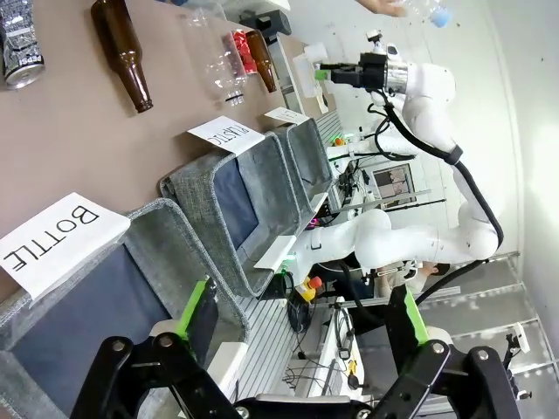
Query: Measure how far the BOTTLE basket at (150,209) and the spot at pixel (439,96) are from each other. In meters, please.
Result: Estimated: 0.638 meters.
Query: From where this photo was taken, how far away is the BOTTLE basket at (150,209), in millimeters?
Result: 339 millimeters from the camera.
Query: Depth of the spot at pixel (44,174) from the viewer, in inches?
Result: The spot at pixel (44,174) sits about 11.3 inches away.
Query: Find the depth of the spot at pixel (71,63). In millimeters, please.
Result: The depth is 335 millimeters.
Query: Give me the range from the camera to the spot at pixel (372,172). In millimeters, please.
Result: Approximately 2871 millimeters.
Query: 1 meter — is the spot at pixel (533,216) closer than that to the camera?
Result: No.
